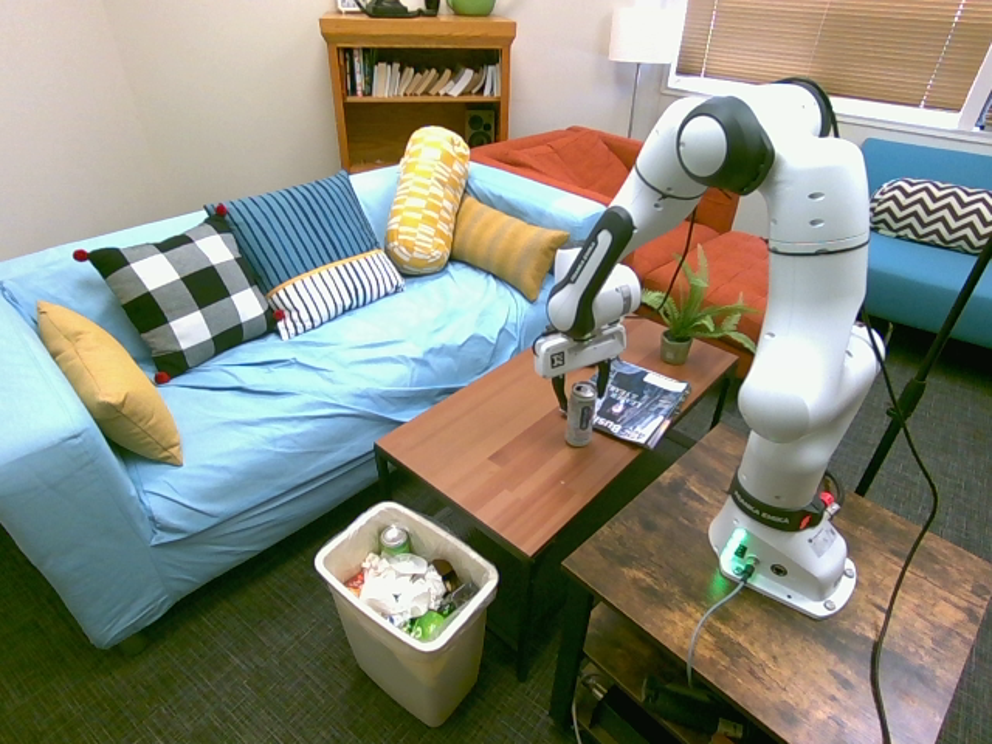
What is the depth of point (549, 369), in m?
1.201
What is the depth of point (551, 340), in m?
1.192
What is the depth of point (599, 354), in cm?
123.9
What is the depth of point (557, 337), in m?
1.196
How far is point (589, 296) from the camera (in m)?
0.987
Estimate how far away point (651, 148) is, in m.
0.847
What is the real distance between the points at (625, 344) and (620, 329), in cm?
4.4
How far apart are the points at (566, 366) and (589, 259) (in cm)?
30.4
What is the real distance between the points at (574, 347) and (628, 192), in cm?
37.6
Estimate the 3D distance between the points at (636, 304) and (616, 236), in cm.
20.1
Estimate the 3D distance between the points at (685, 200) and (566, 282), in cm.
22.8
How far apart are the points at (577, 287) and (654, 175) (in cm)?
21.5
